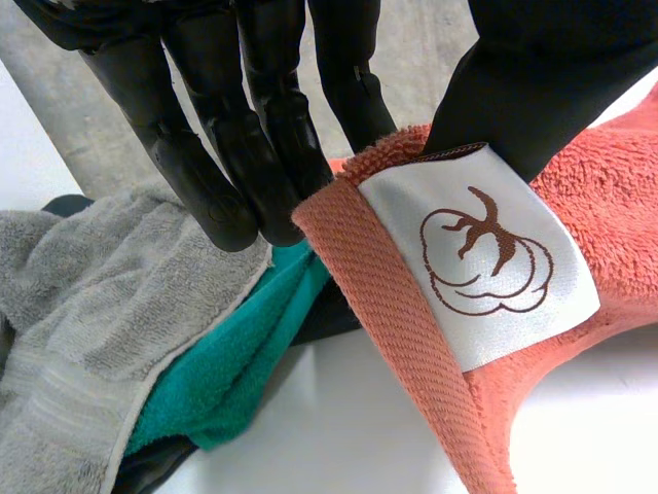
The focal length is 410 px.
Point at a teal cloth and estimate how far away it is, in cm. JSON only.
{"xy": [204, 400], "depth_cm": 21.6}
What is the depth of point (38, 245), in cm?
34.3
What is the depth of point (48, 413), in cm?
22.3
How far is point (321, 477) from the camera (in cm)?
20.8
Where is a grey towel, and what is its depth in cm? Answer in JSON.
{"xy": [110, 288], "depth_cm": 30.0}
